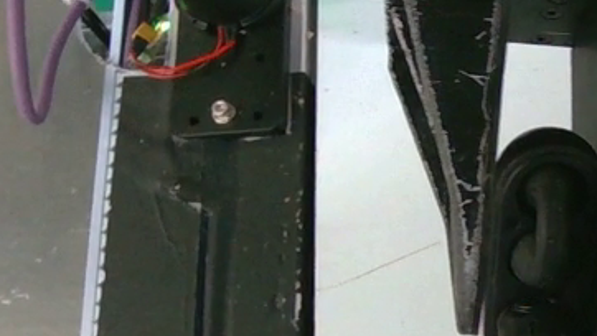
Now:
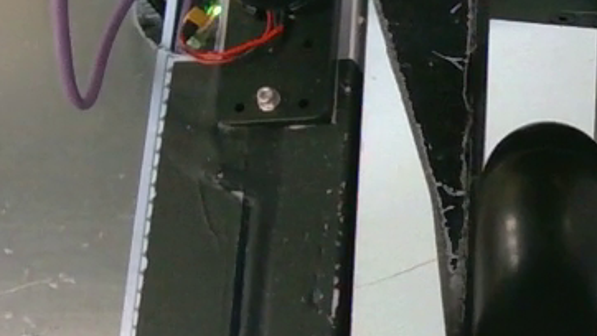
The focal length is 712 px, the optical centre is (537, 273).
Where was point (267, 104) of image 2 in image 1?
[222, 117]
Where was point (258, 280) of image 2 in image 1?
[219, 288]
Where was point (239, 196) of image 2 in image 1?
[197, 207]
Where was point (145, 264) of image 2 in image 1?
[103, 277]
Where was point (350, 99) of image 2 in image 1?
[304, 111]
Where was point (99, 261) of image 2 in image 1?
[54, 275]
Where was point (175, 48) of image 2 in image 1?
[124, 63]
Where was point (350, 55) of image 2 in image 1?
[302, 68]
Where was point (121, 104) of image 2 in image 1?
[69, 119]
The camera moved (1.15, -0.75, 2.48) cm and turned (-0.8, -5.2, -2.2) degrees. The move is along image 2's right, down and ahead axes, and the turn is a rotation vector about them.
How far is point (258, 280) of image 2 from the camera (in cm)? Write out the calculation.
In image 1: (219, 288)
Lens distortion: small
With the camera's turn undone = (219, 288) rotated by (0.8, 5.2, 2.2) degrees = (294, 267)
Shift in x = 294 − 258 = 36 px
Pixels from centre = 294 − 537 = -243 px
Depth = (focal length × move right − pixels from centre × move ahead) ÷ shift = (712 × 1.15 − (-243) × 2.48) ÷ 36 = (818.8 − (-602.64)) ÷ 36 = 1421.44 ÷ 36 = 39.5 cm
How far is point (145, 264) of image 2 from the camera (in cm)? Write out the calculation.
In image 1: (103, 277)
Lens distortion: small
With the camera's turn undone = (103, 277) rotated by (0.8, 5.2, 2.2) degrees = (187, 252)
Shift in x = 187 − 145 = 42 px
Pixels from centre = 187 − 537 = -350 px
Depth = (focal length × move right − pixels from centre × move ahead) ÷ shift = (712 × 1.15 − (-350) × 2.48) ÷ 42 = (818.8 − (-868)) ÷ 42 = 1686.8 ÷ 42 = 40.2 cm
